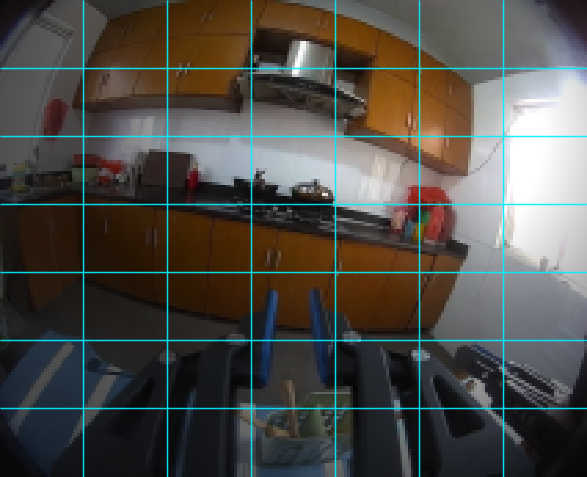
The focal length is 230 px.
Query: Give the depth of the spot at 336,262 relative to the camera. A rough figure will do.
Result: I'd estimate 1.4 m.
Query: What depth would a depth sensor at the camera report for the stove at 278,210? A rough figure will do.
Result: The depth is 1.5 m.
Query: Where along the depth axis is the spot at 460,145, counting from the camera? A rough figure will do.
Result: 1.5 m or so.
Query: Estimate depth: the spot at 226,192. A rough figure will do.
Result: It's roughly 1.7 m from the lens.
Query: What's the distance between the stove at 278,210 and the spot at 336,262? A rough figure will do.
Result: 0.5 m
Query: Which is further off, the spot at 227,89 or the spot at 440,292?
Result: The spot at 440,292.
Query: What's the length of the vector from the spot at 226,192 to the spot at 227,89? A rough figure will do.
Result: My estimate is 0.8 m.
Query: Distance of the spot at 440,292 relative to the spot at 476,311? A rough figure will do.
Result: About 0.4 m.
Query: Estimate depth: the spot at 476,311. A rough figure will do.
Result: Approximately 1.3 m.
